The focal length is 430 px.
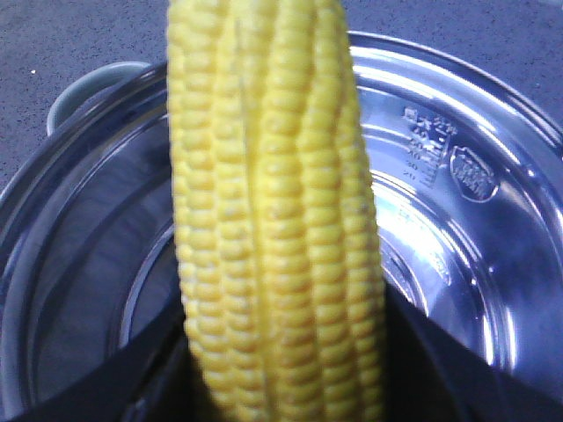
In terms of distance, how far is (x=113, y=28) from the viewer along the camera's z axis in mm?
460

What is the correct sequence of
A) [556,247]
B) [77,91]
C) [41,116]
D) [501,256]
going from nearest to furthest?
[556,247] < [501,256] < [77,91] < [41,116]

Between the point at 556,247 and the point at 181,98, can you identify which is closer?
the point at 181,98

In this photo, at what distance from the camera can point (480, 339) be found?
19.6cm

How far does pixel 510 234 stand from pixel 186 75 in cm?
15.7

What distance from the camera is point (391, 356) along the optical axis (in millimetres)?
78

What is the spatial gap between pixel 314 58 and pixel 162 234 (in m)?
0.170

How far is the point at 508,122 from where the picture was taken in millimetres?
178

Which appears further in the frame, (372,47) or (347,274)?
(372,47)

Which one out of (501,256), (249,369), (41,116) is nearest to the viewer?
(249,369)

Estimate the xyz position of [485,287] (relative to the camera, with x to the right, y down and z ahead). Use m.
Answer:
(0.094, 0.039, 0.199)

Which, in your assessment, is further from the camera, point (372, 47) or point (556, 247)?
point (372, 47)

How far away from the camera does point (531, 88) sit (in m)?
0.359

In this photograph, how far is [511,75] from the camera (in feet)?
1.211

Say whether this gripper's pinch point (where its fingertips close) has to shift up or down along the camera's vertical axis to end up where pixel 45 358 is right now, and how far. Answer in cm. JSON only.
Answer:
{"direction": "down", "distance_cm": 2.9}

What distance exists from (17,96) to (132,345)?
426mm

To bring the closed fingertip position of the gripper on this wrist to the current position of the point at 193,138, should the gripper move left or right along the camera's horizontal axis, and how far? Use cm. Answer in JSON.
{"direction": "left", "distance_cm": 2.0}

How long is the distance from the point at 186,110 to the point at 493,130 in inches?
5.71

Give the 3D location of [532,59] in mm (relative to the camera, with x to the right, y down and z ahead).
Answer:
(219, -122, 377)

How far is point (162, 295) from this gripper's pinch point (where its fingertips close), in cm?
13.6

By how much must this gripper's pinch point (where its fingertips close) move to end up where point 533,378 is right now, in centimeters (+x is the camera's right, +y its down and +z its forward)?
(8.8, 3.1, 3.9)

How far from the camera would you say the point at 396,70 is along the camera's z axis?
0.665ft

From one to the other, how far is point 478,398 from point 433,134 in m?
0.161

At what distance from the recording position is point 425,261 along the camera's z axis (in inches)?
8.90

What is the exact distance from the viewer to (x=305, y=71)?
85mm

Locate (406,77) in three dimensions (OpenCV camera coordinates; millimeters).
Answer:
(59, -57, 201)

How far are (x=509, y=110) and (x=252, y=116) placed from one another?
0.458ft
